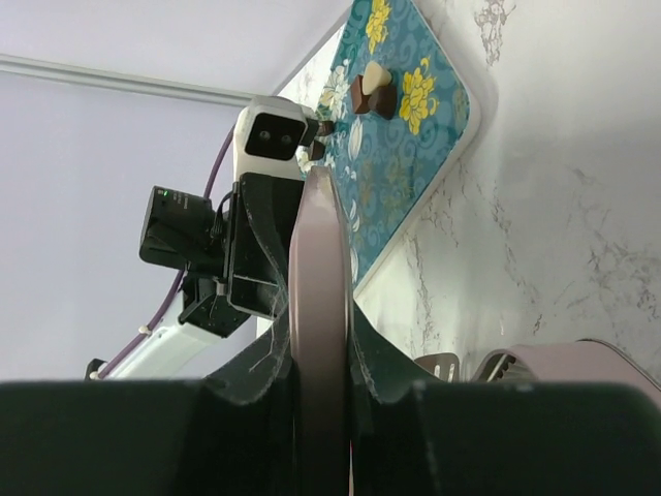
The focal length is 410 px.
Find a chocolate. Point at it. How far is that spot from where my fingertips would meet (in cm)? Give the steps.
Where the fingertips would meet: at (323, 305), depth ~ 14.9 cm
Chocolate: at (358, 98), depth ~ 41.0 cm
Forward = object depth - fingertip depth = 41.0 - 14.9 = 26.1 cm
Right of the fingertips ~ 3.3 cm
Down from the fingertips ~ -17.4 cm
Straight-line distance = sqrt(forward**2 + right**2 + down**2) = sqrt(26.1**2 + 3.3**2 + (-17.4)**2) = 31.5 cm
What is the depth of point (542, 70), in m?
0.23
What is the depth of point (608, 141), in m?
0.19
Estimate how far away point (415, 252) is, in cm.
34.6
